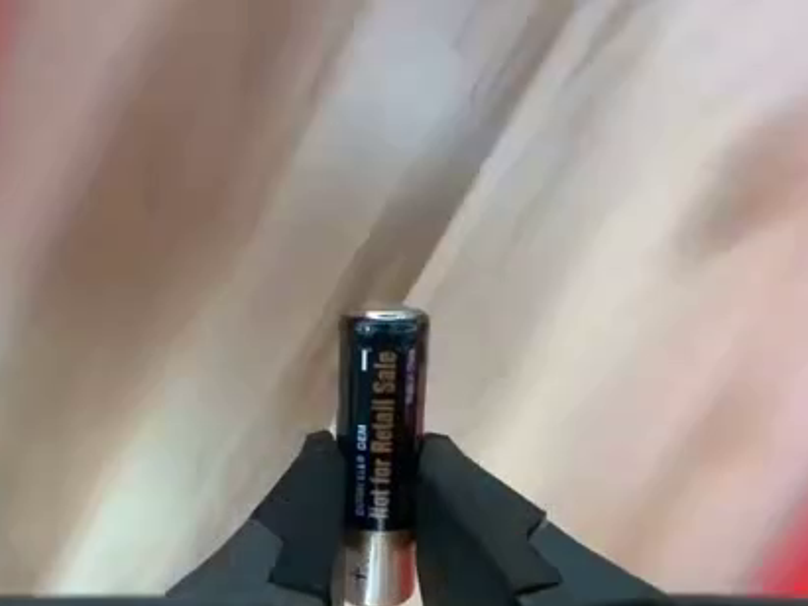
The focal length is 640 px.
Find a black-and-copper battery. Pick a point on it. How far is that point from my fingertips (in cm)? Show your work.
Where the fingertips would meet: at (385, 470), depth ≈ 11.0 cm
Black-and-copper battery: at (382, 331), depth ≈ 8.8 cm
Forward = object depth − fingertip depth = 8.8 − 11.0 = -2.2 cm
Right of the fingertips ≈ -0.2 cm
Down from the fingertips ≈ -2.3 cm
Straight-line distance = √(forward² + right² + down²) = √((-2.2)² + (-0.2)² + (-2.3)²) = 3.2 cm
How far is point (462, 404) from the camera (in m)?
0.17
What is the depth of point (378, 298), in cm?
16.0
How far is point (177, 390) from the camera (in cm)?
16.2
